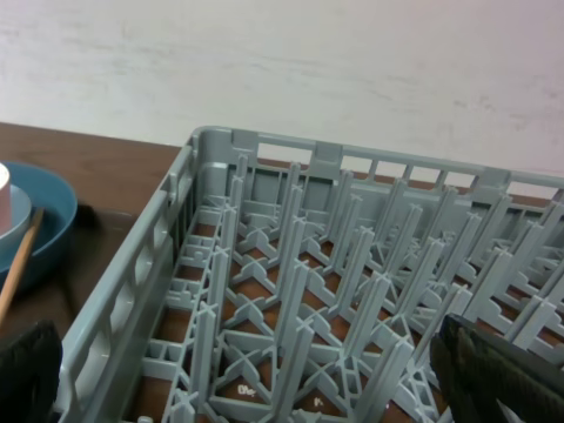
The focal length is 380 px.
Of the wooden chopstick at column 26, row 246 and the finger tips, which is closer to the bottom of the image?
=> the finger tips
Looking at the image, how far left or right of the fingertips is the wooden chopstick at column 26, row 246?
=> 16.1 centimetres left
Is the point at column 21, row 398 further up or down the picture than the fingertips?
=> down
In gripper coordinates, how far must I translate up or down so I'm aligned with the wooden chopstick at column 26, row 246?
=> 7.1 centimetres down
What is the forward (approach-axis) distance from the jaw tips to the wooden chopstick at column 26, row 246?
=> 17.2 centimetres
